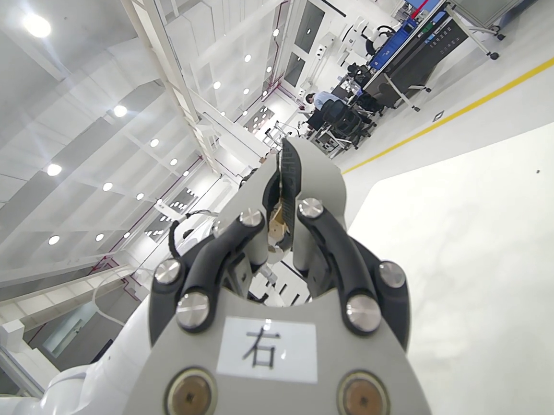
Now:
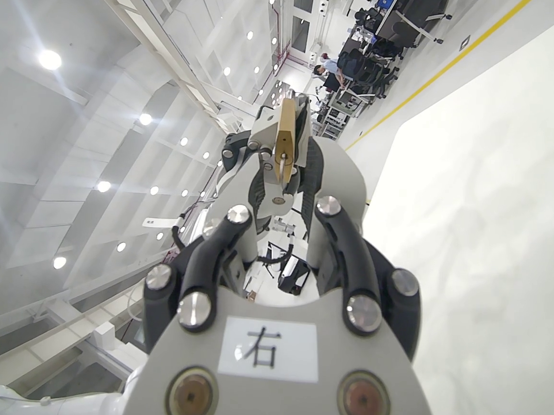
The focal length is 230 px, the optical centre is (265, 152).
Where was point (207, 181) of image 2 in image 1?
[167, 189]
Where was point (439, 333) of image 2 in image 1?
hidden
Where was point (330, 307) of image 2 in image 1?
on the gripper
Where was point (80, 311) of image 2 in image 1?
out of view
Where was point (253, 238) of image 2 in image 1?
moved
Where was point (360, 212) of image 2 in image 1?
moved
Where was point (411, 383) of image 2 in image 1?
on the gripper
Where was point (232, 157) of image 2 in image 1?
moved
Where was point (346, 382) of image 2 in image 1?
on the gripper
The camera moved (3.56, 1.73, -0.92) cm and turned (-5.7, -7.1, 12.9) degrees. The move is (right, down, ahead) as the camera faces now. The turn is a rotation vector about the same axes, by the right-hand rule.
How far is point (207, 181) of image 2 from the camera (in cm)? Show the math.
In image 1: (167, 189)
Lens distortion: small
With the camera's turn undone = (167, 189) rotated by (5.7, 7.1, -12.9) degrees = (208, 182)
Disparity in x = 208 − 207 = 1 px, too small to triangulate
Estimated depth ≈ 769.0 cm
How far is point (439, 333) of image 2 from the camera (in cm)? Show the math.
In image 1: hidden, so can't triangulate
Estimated depth ≈ 24.2 cm
